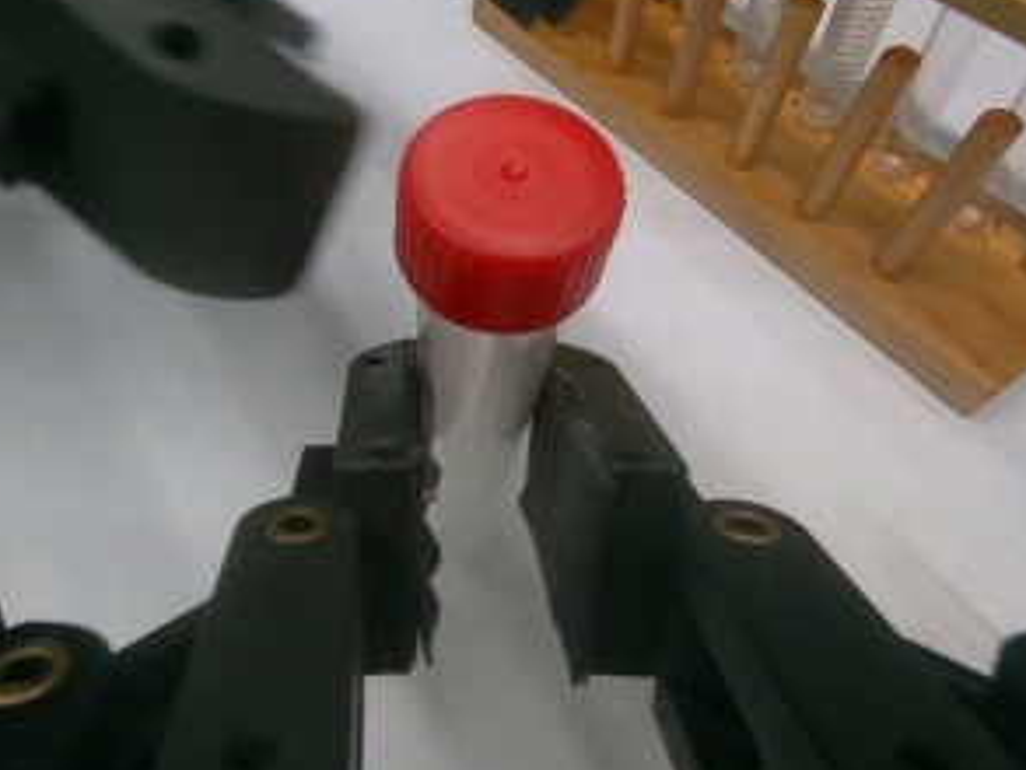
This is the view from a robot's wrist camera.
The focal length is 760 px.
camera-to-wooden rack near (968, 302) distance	223 mm
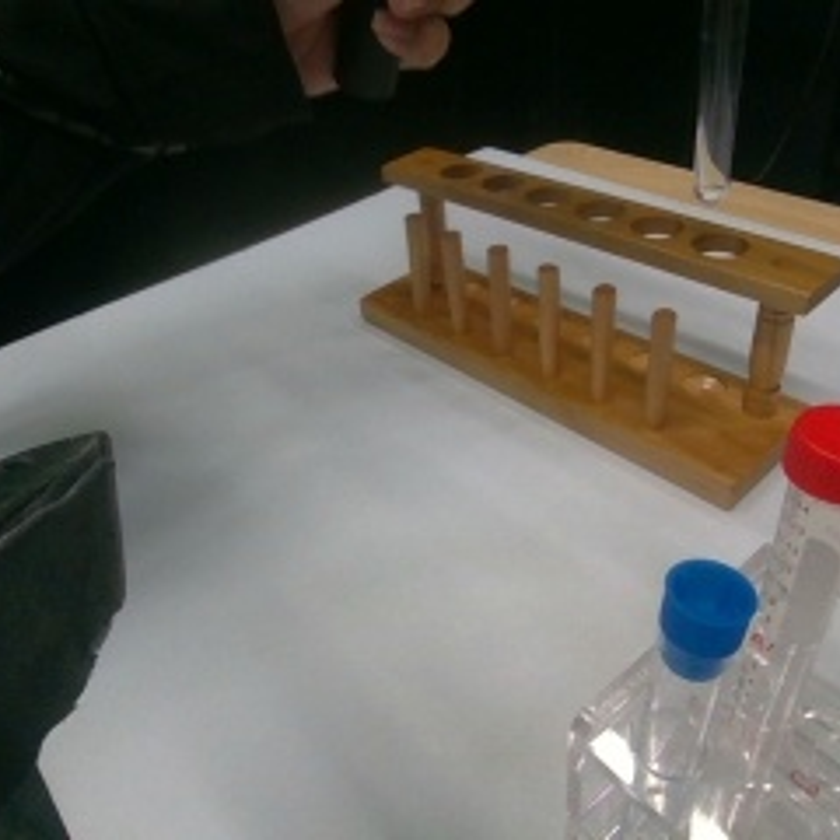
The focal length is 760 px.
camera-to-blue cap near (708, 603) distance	138 mm
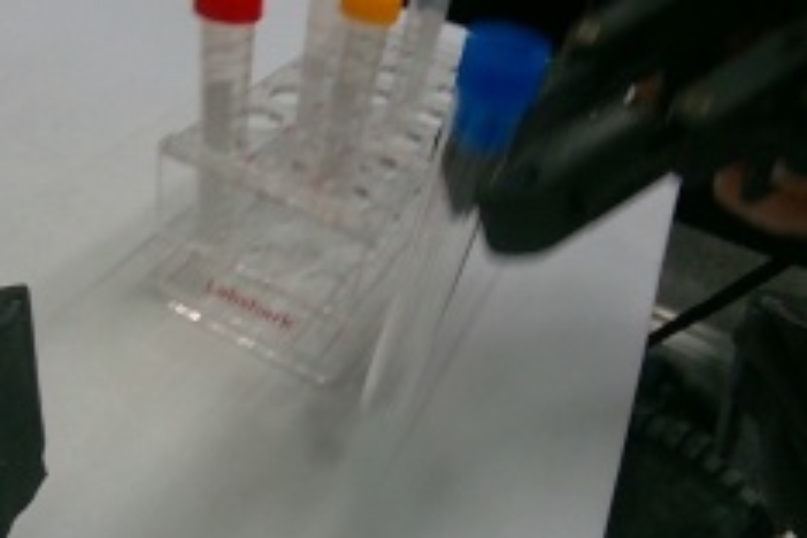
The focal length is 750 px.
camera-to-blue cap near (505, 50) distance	140 mm
